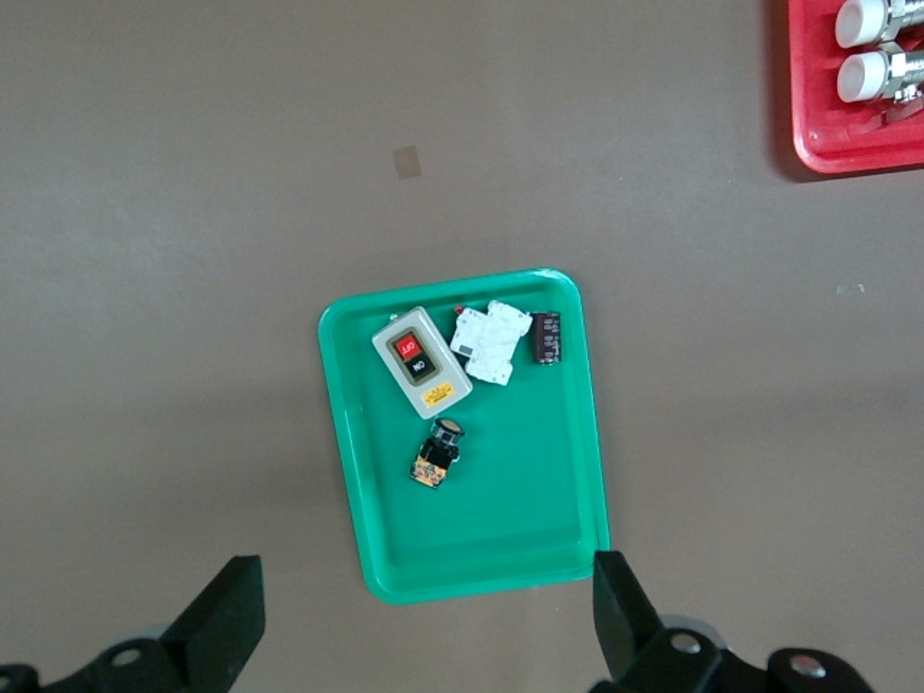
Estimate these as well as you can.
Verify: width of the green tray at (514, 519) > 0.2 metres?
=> Yes
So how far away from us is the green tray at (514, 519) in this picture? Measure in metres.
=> 0.61
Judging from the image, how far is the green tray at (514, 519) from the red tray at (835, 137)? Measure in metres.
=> 0.51
